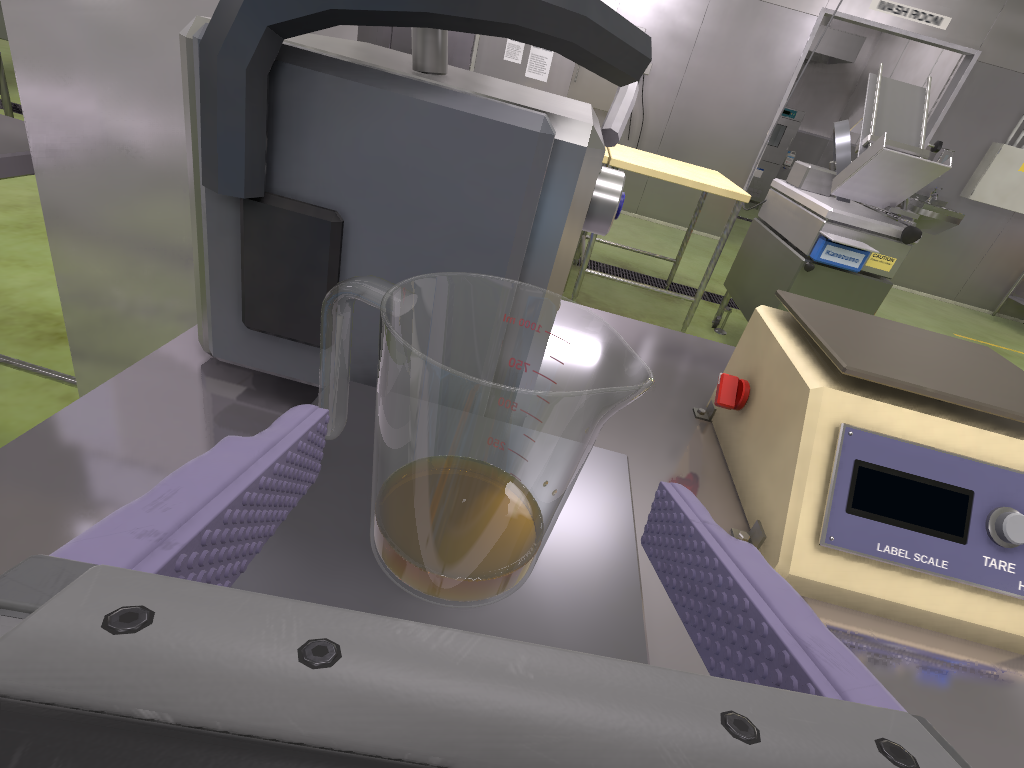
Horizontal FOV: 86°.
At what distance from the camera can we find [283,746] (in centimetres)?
5.0

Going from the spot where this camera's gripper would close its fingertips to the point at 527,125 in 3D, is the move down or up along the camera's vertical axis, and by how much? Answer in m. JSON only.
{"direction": "up", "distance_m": 0.208}

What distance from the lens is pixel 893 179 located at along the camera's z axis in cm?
228.1

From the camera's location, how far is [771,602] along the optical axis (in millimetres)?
120

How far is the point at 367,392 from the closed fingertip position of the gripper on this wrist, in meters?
0.278

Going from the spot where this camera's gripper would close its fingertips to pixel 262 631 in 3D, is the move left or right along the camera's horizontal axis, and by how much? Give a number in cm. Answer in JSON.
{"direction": "left", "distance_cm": 2.2}

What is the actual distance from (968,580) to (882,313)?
5.252 meters

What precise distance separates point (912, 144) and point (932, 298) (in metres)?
4.506

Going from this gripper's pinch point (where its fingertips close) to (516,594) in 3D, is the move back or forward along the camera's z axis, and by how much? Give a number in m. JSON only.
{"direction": "forward", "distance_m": 0.123}

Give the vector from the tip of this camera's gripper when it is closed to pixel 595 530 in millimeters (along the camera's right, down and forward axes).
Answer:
(63, 66, 182)

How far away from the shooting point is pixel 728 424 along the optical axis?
638 millimetres

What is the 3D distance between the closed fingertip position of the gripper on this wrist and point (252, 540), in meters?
0.077

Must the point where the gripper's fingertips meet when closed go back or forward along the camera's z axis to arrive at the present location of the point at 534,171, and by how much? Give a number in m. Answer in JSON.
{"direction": "forward", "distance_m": 0.206}

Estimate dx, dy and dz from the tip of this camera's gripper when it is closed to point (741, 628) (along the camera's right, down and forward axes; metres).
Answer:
(0.058, 0.023, -0.062)

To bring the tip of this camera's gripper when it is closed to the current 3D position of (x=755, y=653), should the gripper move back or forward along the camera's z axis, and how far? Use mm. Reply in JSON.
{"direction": "back", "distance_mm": 69}

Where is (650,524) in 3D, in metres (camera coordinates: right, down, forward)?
(0.047, 0.047, 0.185)

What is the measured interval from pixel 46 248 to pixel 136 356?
6.199 ft

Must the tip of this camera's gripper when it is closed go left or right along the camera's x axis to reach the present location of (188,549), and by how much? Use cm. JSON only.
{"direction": "left", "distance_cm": 4.9}

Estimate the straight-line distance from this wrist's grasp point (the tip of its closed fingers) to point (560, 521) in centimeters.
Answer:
19.5

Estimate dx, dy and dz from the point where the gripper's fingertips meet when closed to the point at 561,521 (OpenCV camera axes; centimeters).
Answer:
(4.0, 6.0, 18.1)
